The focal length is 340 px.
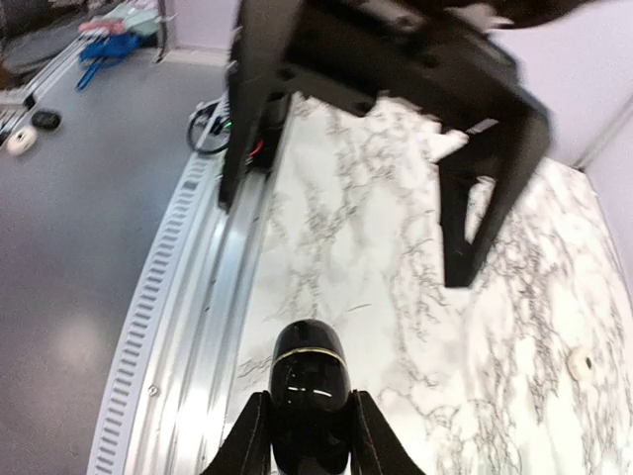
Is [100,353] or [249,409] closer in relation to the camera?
[249,409]

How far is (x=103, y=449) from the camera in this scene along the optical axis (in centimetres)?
24.7

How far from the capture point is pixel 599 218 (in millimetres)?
561

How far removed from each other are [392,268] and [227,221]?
20.8 centimetres

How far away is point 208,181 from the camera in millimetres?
434

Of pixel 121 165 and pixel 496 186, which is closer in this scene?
pixel 496 186

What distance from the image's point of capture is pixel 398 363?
1.136ft

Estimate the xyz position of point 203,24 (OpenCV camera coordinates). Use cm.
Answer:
(-20.7, -41.6, 56.4)

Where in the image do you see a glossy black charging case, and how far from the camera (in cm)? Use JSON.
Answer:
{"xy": [309, 368], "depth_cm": 8.0}

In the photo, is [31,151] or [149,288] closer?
[149,288]

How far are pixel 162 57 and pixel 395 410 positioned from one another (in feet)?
2.326

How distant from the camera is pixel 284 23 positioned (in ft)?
0.294

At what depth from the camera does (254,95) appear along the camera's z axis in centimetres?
9.7

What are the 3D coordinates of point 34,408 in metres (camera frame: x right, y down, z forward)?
(-0.291, 0.183, 0.248)

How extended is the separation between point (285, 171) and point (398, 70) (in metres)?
0.338

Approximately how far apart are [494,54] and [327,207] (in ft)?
1.101

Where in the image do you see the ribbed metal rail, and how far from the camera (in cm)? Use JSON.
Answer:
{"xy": [188, 297], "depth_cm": 34.9}

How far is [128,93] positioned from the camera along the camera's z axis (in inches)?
20.05

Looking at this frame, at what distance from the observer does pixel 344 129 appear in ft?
1.747
